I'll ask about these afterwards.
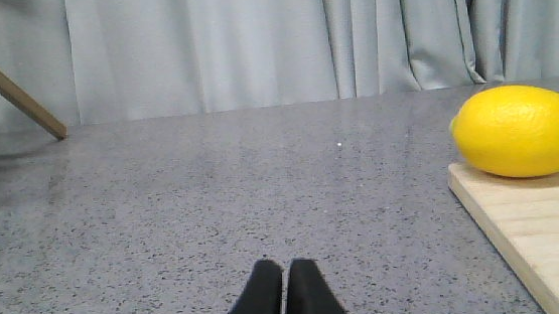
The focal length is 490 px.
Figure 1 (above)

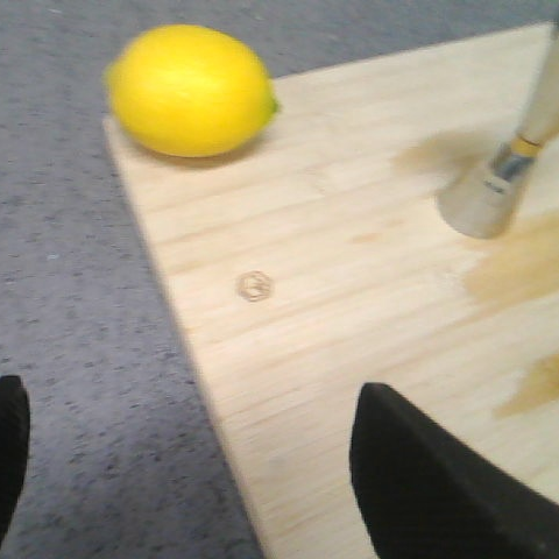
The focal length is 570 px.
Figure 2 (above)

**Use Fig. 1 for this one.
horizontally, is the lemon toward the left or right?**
Right

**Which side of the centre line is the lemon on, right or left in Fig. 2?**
Left

